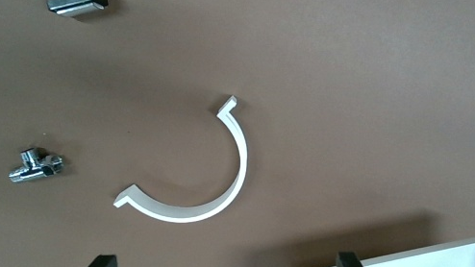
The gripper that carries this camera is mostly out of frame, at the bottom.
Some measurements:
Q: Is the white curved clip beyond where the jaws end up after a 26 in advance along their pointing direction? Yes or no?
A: no
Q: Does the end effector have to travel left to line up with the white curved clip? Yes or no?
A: yes
